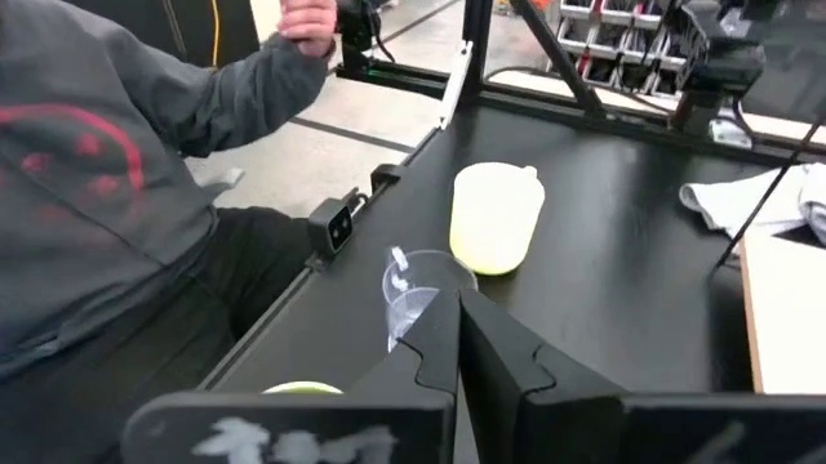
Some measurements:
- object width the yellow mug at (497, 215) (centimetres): 8.3
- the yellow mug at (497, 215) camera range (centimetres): 37.9
